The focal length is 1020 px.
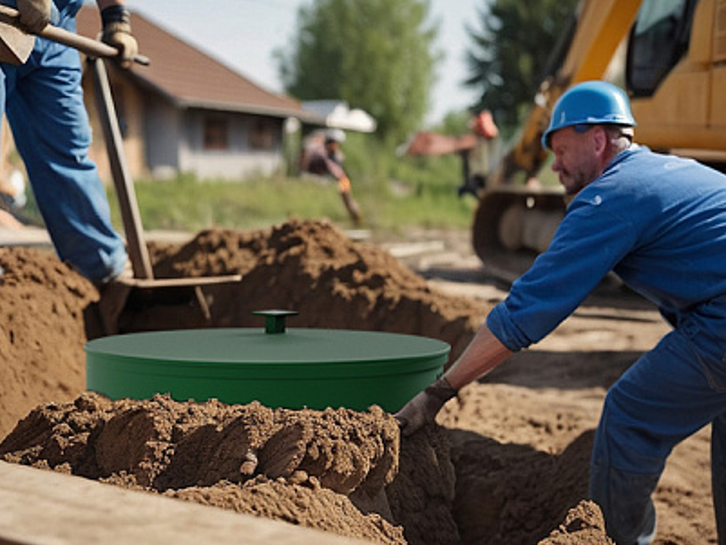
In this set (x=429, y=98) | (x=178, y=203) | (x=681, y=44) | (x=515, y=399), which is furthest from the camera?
(x=429, y=98)

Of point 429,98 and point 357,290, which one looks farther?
point 429,98

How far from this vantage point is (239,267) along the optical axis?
18.4ft

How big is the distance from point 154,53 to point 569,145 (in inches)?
927

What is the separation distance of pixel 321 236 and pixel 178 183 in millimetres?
15301

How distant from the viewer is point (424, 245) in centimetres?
1397

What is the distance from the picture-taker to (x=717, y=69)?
6636 millimetres

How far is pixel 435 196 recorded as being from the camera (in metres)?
23.0

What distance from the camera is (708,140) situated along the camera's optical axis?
6.91 metres

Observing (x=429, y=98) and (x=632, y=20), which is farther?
(x=429, y=98)

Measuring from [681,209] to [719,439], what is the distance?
91 centimetres

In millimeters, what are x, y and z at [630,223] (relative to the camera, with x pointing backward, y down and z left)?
(-3057, -145, -797)

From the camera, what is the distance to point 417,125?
177 ft

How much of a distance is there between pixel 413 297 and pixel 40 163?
6.81 ft

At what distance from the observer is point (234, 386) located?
302 cm

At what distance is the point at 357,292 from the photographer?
5469mm

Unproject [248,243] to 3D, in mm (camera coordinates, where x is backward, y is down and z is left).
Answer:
(-5937, -169, 666)

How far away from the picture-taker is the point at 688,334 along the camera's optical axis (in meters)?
3.15

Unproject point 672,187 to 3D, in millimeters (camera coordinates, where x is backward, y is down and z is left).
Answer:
(-3122, -258, -940)

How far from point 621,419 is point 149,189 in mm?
17185

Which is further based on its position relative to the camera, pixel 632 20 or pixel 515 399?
pixel 632 20

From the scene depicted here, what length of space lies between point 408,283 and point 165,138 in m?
19.7

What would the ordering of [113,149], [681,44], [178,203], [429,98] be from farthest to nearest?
[429,98], [178,203], [681,44], [113,149]
